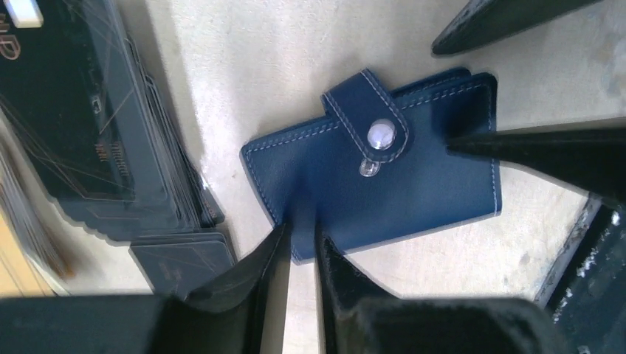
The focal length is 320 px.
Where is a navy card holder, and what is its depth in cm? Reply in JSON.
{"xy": [379, 210], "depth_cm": 14.9}
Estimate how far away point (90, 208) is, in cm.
14.3
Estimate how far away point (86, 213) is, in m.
0.14
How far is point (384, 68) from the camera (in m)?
0.13
